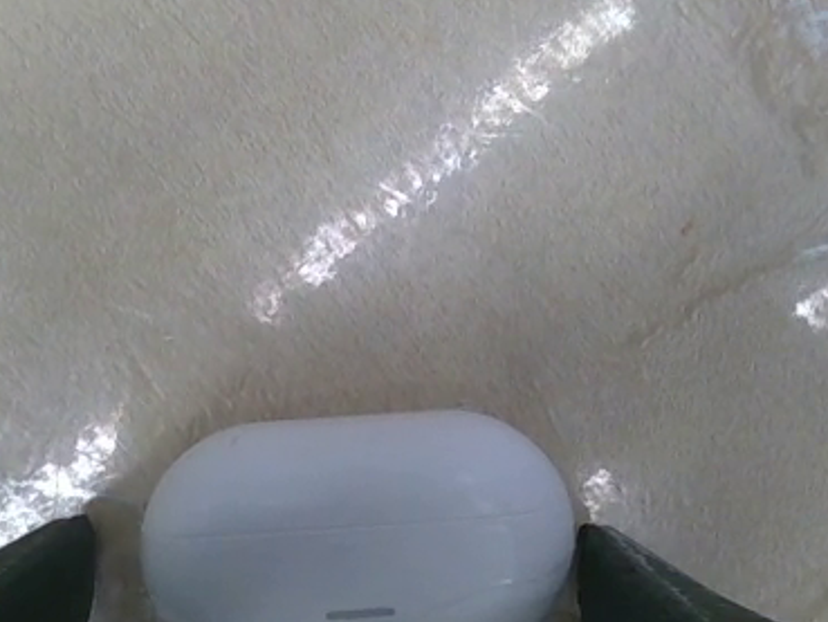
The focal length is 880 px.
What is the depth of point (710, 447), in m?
0.151
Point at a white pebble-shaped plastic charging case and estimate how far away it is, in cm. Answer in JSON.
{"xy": [378, 540], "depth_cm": 12.8}
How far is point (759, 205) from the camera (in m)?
0.148
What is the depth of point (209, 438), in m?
0.138
